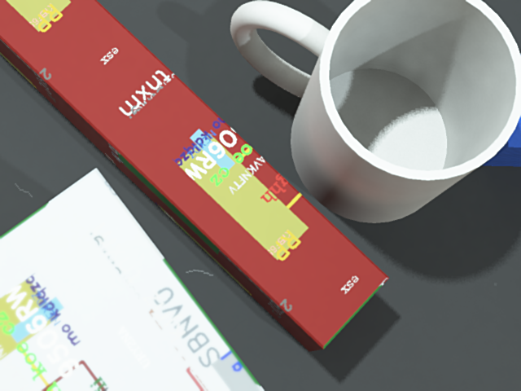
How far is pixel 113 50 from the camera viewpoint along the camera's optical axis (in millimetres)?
364

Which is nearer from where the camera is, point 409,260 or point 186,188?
point 186,188

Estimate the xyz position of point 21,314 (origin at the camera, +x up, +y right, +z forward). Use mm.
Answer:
(-29, -58, 233)

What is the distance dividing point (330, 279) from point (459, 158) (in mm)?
74

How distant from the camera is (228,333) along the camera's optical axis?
39.1 cm

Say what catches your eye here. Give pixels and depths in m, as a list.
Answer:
- mug [391, 98]: 0.410 m

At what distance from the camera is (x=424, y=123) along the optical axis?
1.343 feet

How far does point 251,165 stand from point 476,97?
0.090m

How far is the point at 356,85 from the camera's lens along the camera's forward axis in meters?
0.410

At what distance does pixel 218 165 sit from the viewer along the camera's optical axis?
35.8cm

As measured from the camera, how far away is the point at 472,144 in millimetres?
363

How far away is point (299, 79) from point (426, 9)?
0.211 feet

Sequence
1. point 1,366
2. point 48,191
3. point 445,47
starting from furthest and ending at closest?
point 48,191 > point 445,47 > point 1,366

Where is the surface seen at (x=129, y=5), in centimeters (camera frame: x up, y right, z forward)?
(8.3, -5.7, 41.3)

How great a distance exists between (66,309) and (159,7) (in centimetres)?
21.1

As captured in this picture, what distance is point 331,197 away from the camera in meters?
0.383

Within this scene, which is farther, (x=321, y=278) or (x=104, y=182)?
(x=321, y=278)

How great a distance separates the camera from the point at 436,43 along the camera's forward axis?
0.367m
